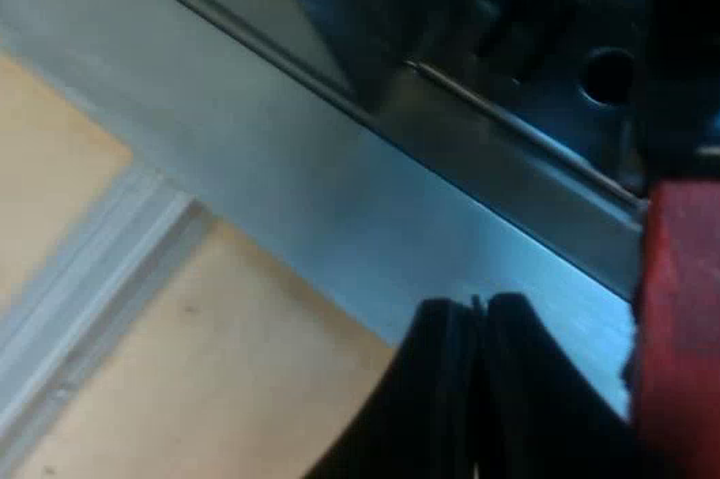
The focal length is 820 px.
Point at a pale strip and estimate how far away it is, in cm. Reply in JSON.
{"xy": [82, 287], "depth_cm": 28.6}
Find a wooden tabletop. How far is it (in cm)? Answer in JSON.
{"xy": [233, 372], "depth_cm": 29.7}
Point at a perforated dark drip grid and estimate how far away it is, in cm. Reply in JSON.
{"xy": [606, 78], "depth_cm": 25.0}
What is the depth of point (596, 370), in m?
0.23
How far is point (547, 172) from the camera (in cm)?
24.6
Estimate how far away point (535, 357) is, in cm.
9.4
